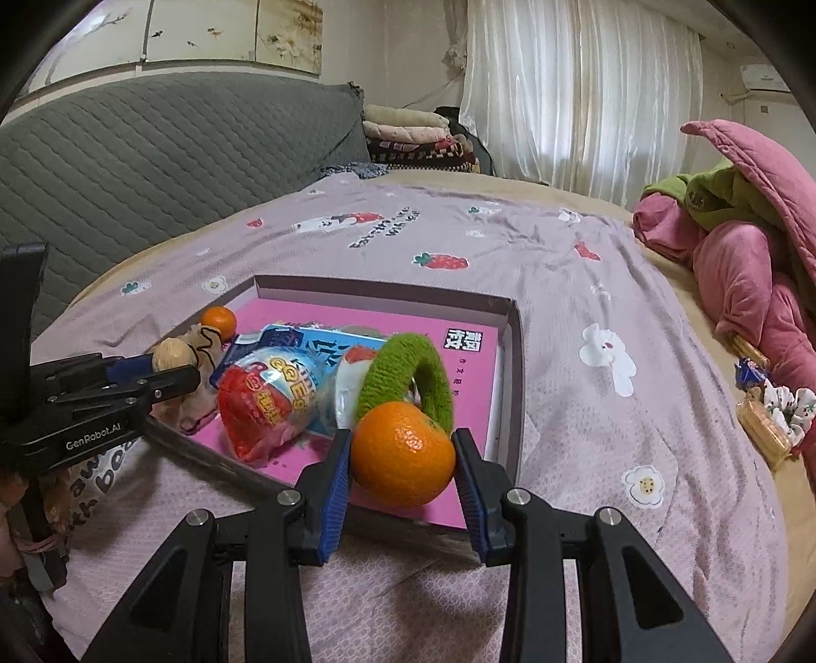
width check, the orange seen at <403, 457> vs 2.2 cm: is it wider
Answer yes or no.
Yes.

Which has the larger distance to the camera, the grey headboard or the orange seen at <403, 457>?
The grey headboard.

